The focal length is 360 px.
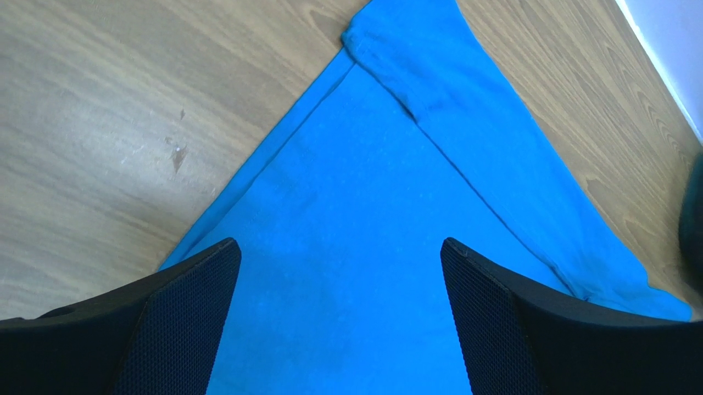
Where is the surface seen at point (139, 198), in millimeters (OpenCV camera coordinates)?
(-115, -2, 191)

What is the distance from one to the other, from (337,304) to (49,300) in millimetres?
160

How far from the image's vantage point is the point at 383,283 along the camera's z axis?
10.67 inches

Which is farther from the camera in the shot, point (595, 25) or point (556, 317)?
point (595, 25)

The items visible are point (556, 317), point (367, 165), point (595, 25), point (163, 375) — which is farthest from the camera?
point (595, 25)

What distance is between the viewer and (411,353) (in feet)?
0.935

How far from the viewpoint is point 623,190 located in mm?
461

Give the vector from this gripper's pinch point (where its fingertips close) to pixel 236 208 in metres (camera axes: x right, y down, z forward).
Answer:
(-0.065, -0.015, 0.067)

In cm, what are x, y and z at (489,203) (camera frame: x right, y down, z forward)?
(12.5, 0.1, 32.7)

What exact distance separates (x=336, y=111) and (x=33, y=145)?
0.546ft

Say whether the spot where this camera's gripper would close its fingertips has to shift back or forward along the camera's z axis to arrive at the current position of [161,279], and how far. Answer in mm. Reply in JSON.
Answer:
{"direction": "back", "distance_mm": 51}

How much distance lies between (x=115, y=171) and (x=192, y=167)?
0.038 metres

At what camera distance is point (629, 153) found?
0.469 metres

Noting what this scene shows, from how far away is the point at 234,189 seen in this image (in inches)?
8.53

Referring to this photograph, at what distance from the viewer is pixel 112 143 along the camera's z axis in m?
0.185

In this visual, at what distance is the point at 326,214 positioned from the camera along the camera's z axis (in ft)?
0.809

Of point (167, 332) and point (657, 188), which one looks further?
point (657, 188)

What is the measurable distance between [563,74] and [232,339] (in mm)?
419

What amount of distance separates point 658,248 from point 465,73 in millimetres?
442

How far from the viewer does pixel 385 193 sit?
271 millimetres

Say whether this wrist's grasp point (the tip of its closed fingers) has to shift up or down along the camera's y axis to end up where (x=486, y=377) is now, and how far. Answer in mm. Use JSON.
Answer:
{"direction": "down", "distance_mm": 31}

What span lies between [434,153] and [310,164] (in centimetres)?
11.2

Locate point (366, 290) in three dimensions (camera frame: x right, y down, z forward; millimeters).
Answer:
(9, 65, 263)

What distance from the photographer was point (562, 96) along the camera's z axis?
0.390 metres

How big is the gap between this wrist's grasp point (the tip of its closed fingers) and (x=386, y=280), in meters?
0.134

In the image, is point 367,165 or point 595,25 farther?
point 595,25

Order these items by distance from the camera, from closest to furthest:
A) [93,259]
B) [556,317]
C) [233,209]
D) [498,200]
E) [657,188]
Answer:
[556,317], [93,259], [233,209], [498,200], [657,188]
